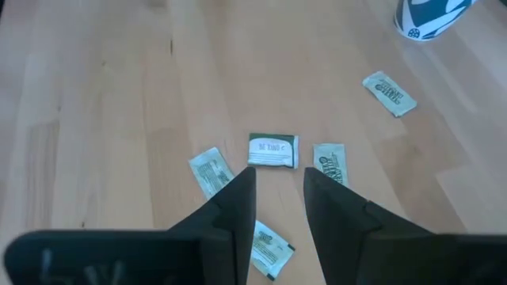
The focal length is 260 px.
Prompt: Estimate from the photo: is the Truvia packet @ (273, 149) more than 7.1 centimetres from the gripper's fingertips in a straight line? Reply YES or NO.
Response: YES.

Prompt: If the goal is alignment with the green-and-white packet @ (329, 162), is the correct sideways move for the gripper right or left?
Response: Right.

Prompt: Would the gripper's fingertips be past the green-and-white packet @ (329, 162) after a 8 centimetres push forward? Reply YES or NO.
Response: NO.

